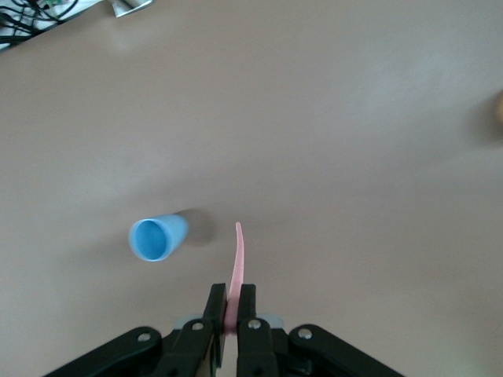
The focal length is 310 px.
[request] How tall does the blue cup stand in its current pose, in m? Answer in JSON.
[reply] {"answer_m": 0.099}
